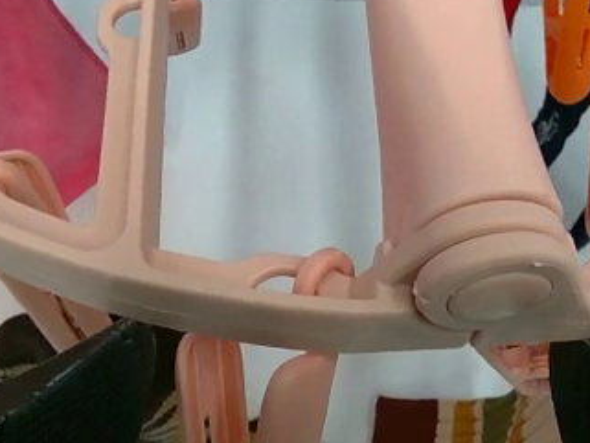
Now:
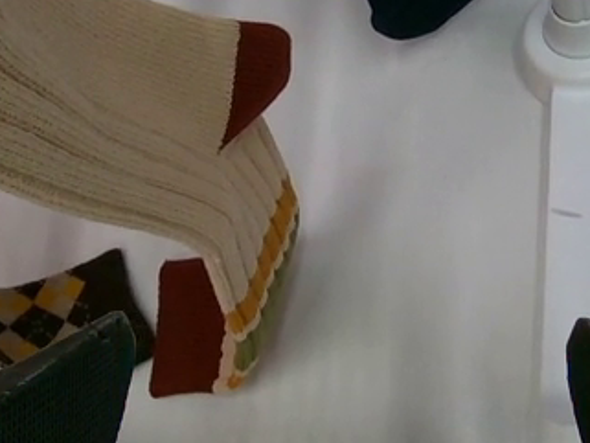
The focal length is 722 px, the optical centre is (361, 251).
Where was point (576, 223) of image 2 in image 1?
out of view
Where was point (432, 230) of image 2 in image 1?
hidden
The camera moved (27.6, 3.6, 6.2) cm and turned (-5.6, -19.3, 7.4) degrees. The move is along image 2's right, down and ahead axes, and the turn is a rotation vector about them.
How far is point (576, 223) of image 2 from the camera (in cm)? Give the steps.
Same point in image 1: out of view, so can't triangulate
Depth by eye ≈ 29.7 cm
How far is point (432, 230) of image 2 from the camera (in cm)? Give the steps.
Same point in image 1: hidden, so can't triangulate
Depth by eye ≈ 33.6 cm
